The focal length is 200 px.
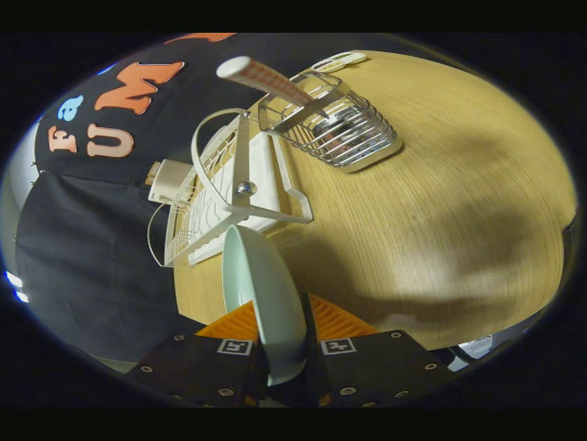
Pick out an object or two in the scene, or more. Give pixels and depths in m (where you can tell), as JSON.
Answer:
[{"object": "dish rack", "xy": [233, 196]}, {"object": "pale green plate", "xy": [266, 294], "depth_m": 0.098}]

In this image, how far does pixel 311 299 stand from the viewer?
132 mm

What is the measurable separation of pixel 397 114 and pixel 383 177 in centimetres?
9.0

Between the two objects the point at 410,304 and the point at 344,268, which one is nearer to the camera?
the point at 410,304

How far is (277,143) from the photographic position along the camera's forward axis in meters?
0.302

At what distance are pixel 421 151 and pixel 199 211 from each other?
21.60 inches

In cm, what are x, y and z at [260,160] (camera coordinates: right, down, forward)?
(-5.4, -11.7, 32.0)

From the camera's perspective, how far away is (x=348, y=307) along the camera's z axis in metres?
0.189

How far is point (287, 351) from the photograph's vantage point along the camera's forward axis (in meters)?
0.082

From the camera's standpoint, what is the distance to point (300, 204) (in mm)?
256

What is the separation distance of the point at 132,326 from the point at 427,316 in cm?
126.0

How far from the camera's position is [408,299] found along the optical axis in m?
0.147

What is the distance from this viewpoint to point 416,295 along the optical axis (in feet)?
0.465

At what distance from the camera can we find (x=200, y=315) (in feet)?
1.544

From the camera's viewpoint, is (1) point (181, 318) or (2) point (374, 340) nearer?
(2) point (374, 340)

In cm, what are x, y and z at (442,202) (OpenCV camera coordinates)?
(12.7, -1.9, 13.6)

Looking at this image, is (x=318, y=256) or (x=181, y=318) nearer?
(x=318, y=256)

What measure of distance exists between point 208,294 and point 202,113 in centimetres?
74.3
